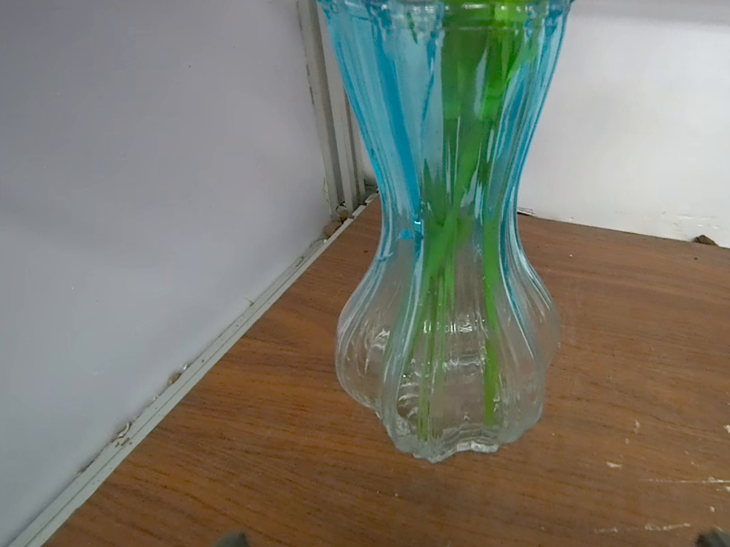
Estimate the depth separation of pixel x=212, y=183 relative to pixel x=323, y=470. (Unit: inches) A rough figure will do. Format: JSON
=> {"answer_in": 5}
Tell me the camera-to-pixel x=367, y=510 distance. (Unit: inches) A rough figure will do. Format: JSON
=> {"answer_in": 9}
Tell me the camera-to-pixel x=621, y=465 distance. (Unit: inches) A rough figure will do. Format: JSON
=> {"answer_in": 8}
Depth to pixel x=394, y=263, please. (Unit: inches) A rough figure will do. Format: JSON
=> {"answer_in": 8}
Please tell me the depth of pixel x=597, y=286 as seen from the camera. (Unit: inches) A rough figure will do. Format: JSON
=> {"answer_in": 13}
